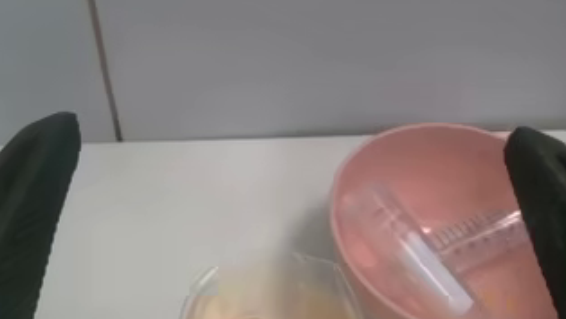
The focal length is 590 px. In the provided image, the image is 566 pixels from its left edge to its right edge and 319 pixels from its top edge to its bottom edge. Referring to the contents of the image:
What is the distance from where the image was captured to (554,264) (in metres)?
0.108

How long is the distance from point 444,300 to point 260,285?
13.7 centimetres

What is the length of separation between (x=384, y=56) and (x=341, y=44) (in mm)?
35

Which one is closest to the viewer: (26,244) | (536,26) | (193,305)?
(26,244)

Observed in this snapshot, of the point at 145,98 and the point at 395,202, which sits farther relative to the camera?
the point at 145,98

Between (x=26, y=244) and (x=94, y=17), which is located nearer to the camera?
(x=26, y=244)

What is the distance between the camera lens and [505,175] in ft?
1.252

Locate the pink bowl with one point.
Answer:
(372, 267)

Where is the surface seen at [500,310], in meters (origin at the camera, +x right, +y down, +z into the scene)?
(0.133, 0.093, 0.368)

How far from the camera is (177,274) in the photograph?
37.9cm

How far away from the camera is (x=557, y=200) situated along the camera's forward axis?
0.106 meters

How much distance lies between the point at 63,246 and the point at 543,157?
34.4cm

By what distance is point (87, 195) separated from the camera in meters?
0.418

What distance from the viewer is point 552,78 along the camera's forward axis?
456mm

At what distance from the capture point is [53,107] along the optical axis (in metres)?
0.422

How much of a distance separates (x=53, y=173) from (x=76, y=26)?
29.6cm

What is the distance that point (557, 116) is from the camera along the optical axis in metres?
0.487

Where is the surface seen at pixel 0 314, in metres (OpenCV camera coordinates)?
(-0.041, 0.023, 0.082)
